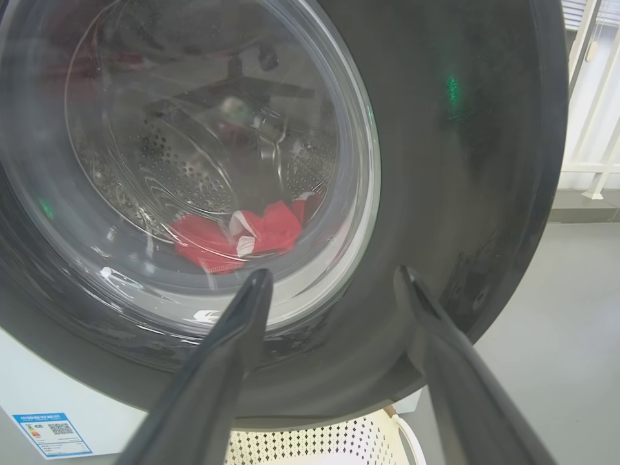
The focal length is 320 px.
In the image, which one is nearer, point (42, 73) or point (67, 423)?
point (42, 73)

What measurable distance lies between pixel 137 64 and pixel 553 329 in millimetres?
1021

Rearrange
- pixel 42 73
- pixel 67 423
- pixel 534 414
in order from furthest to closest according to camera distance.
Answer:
1. pixel 534 414
2. pixel 67 423
3. pixel 42 73

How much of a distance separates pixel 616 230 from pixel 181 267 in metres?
1.844

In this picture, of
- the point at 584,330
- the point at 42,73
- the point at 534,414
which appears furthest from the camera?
the point at 584,330

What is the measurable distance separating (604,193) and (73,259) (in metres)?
2.187

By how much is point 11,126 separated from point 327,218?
11.58 inches

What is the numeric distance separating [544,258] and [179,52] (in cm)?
129.1

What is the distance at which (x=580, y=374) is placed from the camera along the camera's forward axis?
2.076 feet

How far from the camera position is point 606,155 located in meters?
1.450

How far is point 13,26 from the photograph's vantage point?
0.785 ft

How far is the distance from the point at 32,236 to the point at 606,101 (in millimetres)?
2078

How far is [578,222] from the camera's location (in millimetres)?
1402

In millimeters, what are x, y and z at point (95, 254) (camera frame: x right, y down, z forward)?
(-232, 25, 354)

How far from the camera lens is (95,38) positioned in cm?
28.6

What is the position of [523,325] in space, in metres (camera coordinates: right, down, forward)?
(0.574, 0.251, 0.783)

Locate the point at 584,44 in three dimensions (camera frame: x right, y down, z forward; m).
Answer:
(1.218, -0.844, 1.291)

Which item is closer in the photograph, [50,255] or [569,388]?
[50,255]

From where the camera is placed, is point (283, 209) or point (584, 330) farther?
point (584, 330)

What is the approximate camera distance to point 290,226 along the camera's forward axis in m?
0.392

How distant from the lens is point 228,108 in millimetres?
350

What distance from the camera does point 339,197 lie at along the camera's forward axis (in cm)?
34.6

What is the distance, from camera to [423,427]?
51.8cm
